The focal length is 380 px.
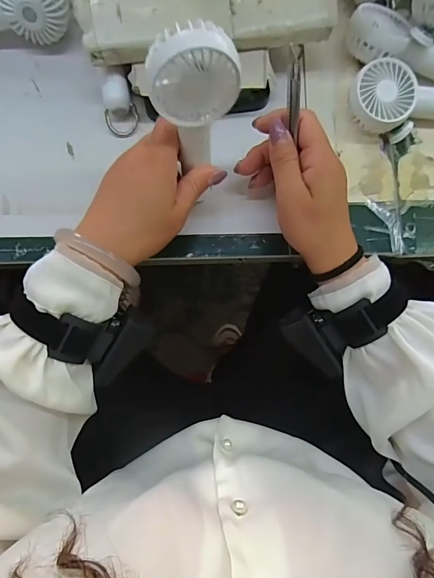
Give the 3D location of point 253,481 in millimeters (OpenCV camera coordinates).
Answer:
(25, 134, 255)

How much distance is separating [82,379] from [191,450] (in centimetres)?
11.1

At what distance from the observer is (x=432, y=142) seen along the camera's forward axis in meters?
0.383

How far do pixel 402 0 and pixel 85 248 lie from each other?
0.380 m

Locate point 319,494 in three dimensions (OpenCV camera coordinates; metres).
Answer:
(0.064, 0.130, 0.232)

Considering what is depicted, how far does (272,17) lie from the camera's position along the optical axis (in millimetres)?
343

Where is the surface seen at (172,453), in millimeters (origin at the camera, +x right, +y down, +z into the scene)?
(-39, 144, 322)

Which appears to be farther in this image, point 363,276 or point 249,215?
point 249,215

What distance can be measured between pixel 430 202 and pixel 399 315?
130mm

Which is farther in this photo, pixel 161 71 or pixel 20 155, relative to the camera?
pixel 20 155

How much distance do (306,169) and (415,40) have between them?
174mm

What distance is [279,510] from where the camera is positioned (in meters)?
0.229

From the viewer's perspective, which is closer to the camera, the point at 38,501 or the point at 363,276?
the point at 38,501

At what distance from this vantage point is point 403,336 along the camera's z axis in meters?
0.298

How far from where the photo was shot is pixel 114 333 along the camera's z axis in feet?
1.008

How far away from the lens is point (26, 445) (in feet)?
0.860

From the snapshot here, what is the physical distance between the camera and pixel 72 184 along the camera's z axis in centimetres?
36.5

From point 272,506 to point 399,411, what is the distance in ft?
0.430

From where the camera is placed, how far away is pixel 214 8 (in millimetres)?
345

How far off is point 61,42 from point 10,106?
8.0 centimetres

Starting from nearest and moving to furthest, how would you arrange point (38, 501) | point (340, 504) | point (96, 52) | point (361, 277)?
point (340, 504) < point (38, 501) < point (361, 277) < point (96, 52)

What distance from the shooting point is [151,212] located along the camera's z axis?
27.6 cm

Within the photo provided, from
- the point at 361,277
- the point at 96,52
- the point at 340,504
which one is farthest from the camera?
the point at 96,52
